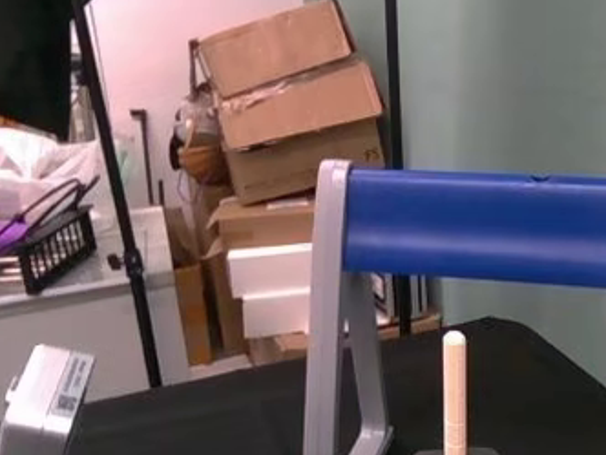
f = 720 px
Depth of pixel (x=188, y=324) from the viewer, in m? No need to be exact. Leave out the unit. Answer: 2.29
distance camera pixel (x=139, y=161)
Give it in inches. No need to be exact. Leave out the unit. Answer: 106
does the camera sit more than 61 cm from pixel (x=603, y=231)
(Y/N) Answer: N
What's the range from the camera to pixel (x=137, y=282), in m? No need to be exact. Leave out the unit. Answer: 1.19
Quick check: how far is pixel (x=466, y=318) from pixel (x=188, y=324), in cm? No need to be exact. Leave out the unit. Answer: 97
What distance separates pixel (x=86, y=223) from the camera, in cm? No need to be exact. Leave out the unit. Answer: 138
